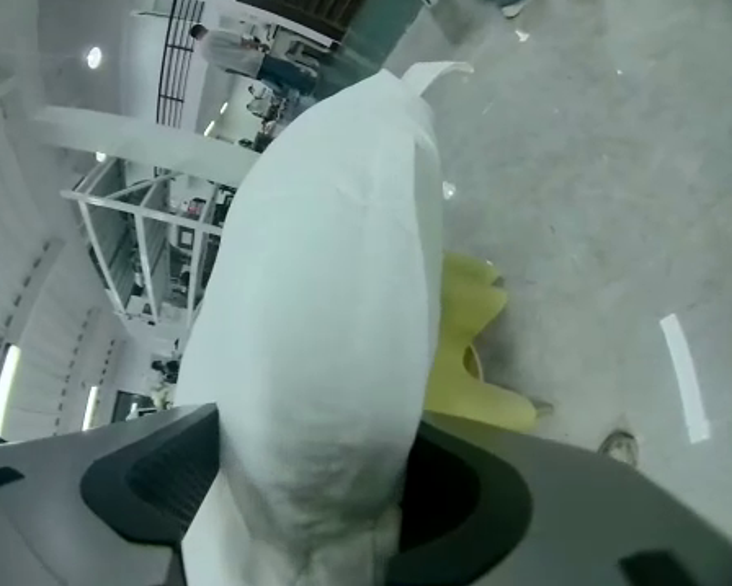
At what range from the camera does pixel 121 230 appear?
151.2 centimetres

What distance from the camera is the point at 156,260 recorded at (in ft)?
5.746

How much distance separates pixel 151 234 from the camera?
1440 millimetres

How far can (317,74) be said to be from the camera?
9.097 feet

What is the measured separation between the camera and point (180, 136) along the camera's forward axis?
1.255 m

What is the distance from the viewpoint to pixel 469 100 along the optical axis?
3.442ft

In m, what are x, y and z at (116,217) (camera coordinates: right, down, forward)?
(-2.065, -0.653, 1.349)

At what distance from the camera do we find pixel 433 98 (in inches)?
49.40

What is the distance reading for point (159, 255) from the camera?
185.4 cm

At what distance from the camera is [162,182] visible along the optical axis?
1342mm

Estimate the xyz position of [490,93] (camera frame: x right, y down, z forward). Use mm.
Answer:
(631, -888, 948)

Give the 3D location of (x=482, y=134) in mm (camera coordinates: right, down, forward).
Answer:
(553, -683, 989)
